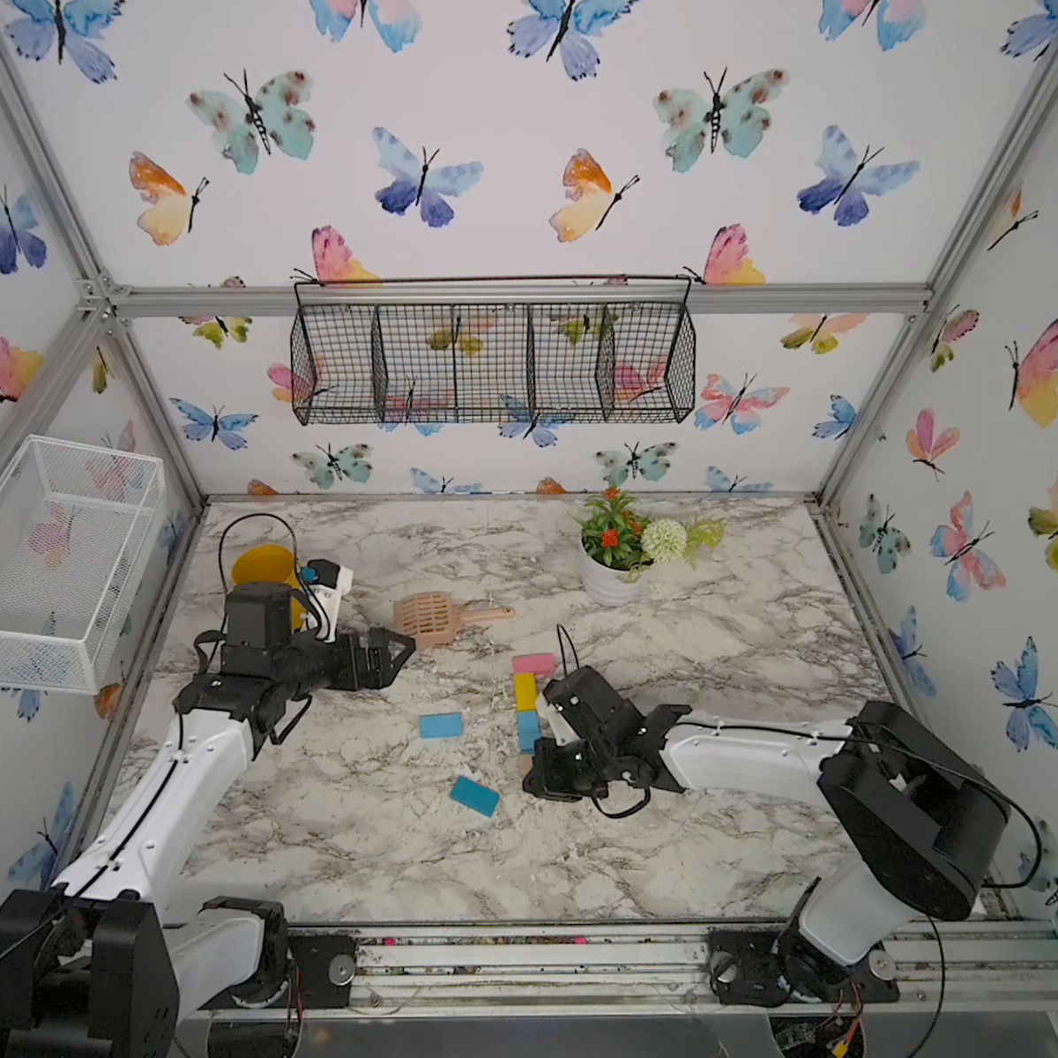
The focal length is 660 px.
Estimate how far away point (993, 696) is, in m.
0.865
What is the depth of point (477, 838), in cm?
85.0
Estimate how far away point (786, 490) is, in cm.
126.6
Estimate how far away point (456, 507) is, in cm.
122.5
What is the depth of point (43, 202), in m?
0.834
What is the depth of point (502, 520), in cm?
119.4
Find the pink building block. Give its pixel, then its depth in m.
(524, 665), 1.023 m
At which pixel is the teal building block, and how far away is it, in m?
(485, 800), 0.880 m
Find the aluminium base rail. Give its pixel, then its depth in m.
(428, 968), 0.767 m
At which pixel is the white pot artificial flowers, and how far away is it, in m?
(620, 547), 0.970 m
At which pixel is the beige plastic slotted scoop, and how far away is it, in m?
(428, 618), 1.047 m
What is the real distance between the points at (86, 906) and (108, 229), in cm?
85.7
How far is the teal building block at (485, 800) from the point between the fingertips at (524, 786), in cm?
5.5
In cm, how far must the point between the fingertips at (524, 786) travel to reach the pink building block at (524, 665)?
20.1
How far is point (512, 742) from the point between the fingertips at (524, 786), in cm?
7.1
